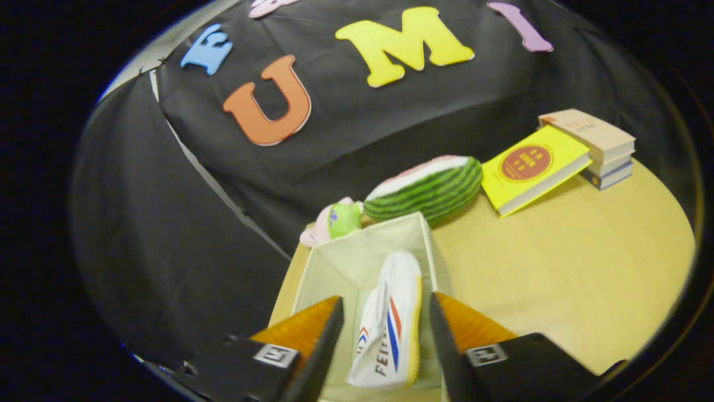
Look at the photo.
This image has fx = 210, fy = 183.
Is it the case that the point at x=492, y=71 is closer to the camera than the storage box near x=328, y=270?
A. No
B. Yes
A

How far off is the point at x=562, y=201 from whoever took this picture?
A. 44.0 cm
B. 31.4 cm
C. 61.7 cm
B

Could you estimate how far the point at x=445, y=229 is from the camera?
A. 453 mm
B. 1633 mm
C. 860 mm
A

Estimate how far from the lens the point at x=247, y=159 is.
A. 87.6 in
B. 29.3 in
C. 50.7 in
B

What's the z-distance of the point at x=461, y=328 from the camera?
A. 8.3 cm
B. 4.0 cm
A

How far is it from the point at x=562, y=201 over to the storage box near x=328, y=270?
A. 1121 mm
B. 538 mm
B

